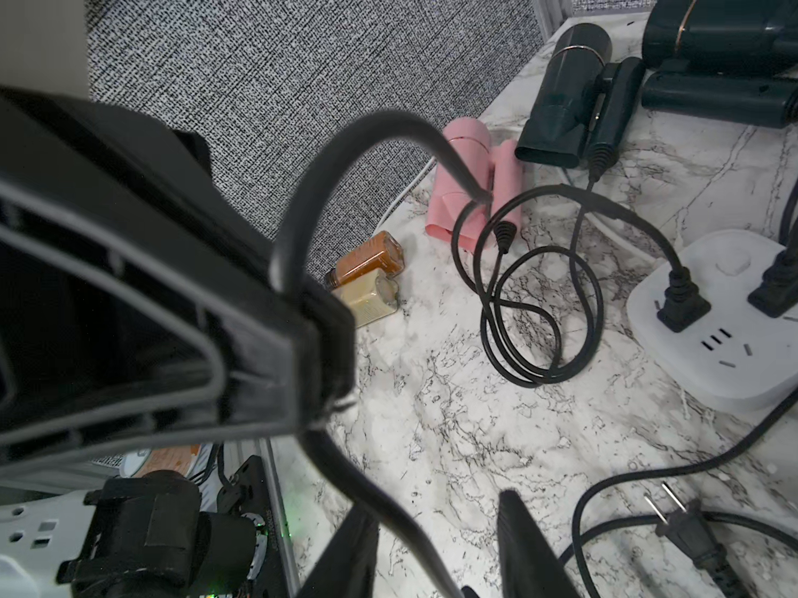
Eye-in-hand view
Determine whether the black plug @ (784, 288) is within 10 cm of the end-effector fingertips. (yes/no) no
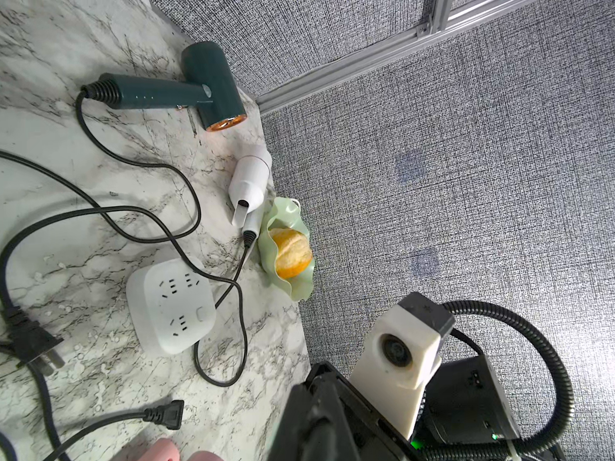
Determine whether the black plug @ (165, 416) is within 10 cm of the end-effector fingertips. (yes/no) no
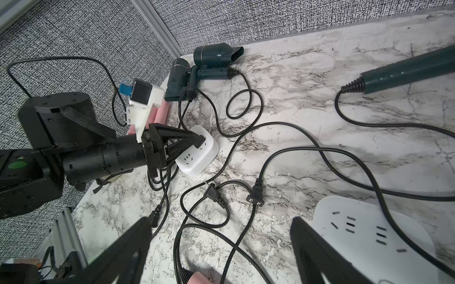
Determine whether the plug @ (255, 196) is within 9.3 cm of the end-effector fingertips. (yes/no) no
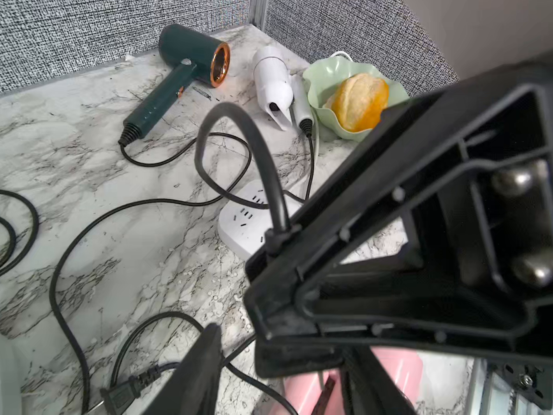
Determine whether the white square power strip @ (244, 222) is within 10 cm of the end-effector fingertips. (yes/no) no
